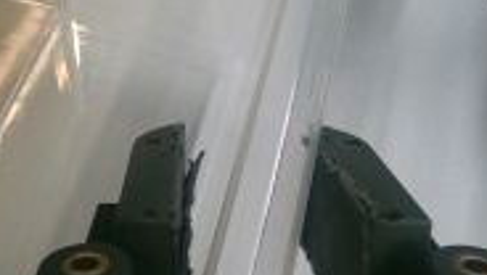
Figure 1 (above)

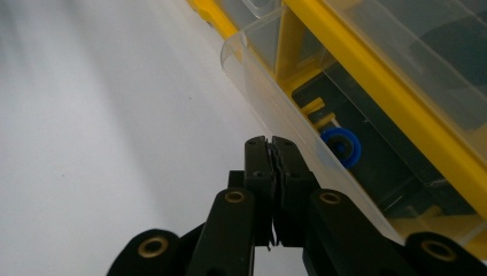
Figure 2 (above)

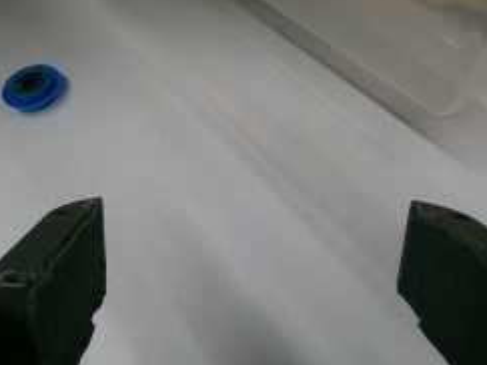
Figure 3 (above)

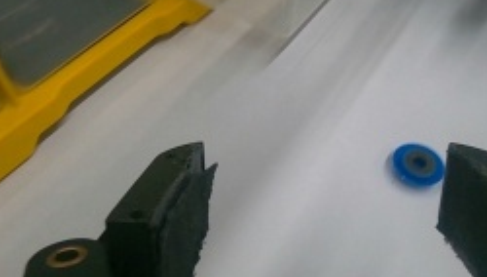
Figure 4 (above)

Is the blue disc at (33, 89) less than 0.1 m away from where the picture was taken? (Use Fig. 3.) no
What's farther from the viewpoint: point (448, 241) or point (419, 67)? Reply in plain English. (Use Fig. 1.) Point (419, 67) is further.
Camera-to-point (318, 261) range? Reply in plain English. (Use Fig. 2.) About 0.064 m.
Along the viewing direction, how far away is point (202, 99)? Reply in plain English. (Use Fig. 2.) Depth: 0.226 m.
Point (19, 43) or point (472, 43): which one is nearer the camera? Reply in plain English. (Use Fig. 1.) The closer one is point (19, 43).
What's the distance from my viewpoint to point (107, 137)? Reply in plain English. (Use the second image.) Approximately 0.221 m.
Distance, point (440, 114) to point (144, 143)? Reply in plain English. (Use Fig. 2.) Straight line: 0.203 m.
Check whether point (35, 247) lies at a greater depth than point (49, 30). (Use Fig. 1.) no
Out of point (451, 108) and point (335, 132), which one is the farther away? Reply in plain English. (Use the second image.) Point (335, 132) is more distant.
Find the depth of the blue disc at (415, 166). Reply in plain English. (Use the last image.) Estimated at 0.227 m.
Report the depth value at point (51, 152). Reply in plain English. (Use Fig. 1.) Maybe 0.193 m.
